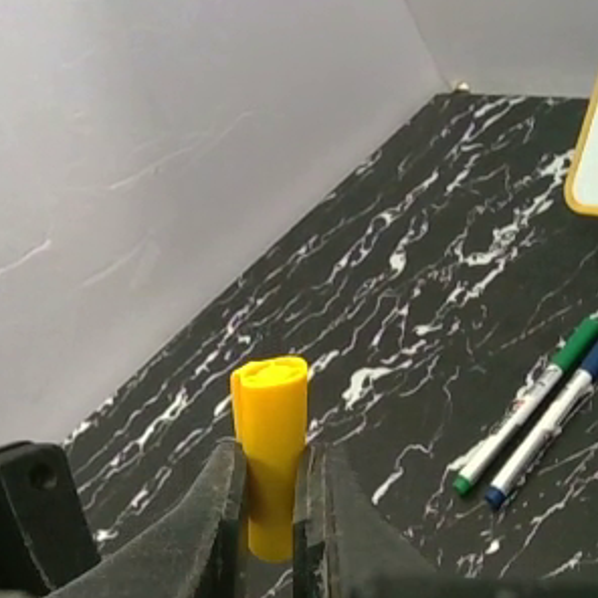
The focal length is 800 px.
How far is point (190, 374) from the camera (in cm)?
71.2
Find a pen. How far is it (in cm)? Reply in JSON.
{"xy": [576, 390], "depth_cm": 46.8}
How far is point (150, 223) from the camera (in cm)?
76.1
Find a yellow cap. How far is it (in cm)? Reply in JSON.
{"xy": [271, 386], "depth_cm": 13.4}
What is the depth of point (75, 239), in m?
0.728
